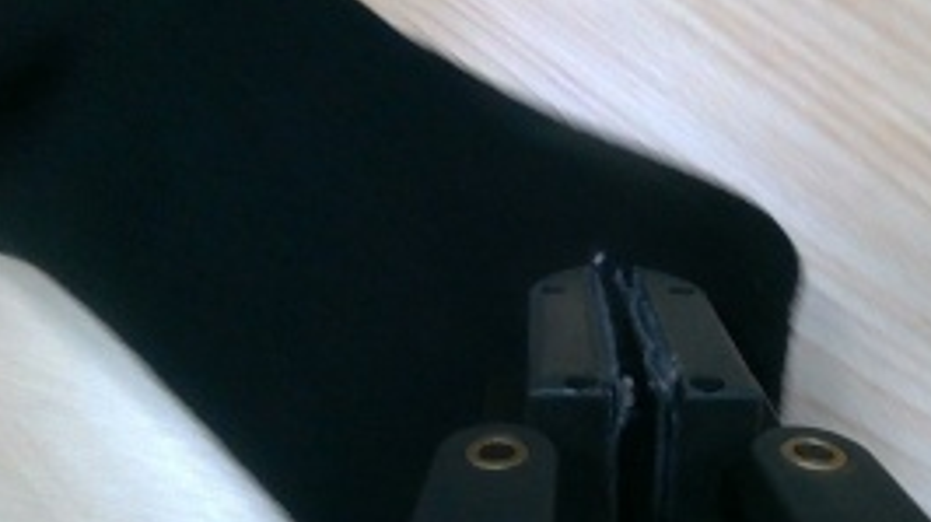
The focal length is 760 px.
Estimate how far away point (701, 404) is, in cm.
7.6
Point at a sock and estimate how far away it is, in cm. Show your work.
Position in the image: (134, 99)
Edge pixels: (171, 386), (385, 24)
Apparent size = √((385 − 171)² + (386 − 24)²) = 421 px
Actual size ≈ 8.6 cm
Depth = focal length × actual size / apparent size = 760 × 8.6 / 421 = 15.5 cm
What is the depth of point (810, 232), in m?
0.14
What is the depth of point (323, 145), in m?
0.15
